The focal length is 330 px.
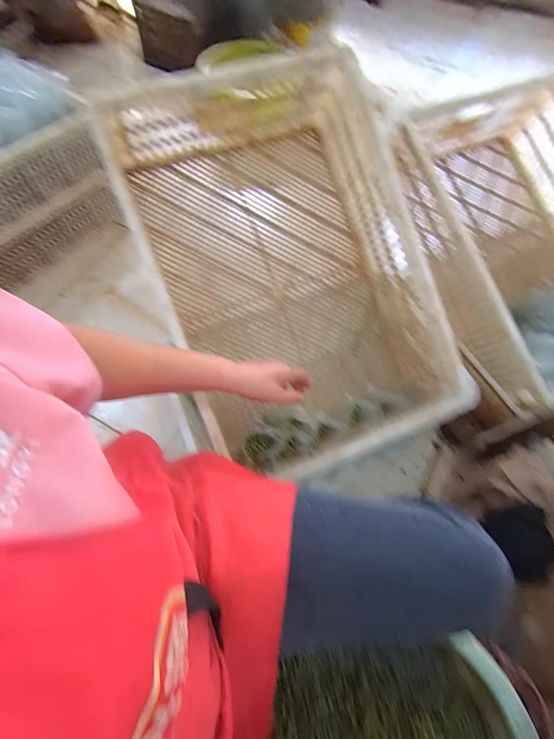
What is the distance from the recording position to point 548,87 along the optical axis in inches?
31.58

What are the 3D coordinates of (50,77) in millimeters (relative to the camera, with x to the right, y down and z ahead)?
(-612, -784, 924)

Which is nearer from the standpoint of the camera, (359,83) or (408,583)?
(408,583)

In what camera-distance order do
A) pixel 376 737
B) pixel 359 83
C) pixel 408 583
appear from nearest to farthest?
pixel 408 583 → pixel 376 737 → pixel 359 83

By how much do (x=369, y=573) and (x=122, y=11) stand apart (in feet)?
8.617

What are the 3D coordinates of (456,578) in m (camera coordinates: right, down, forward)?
(0.178, 0.209, 0.327)

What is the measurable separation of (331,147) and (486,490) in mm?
788

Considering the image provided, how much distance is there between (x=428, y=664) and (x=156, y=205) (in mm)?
859

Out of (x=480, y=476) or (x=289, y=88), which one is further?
(x=480, y=476)

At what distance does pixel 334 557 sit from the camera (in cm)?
36.5

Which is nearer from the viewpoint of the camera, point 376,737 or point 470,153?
point 376,737

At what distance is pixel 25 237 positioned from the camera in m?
0.987

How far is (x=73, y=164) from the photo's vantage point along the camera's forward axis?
98.3cm

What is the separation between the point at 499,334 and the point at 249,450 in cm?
55.2

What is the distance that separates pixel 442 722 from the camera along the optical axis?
0.392 m

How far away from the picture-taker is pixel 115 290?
102.9 cm

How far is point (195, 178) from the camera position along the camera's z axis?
679 mm

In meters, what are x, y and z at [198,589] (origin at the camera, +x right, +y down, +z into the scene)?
(-0.071, 0.199, 0.292)

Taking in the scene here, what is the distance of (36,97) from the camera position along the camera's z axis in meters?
0.907

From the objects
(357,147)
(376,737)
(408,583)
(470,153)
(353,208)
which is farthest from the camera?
(470,153)

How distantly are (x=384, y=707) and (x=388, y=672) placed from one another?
0.126 feet

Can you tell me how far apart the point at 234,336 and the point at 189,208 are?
27.1cm

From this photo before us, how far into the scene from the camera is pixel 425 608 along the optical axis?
322 mm
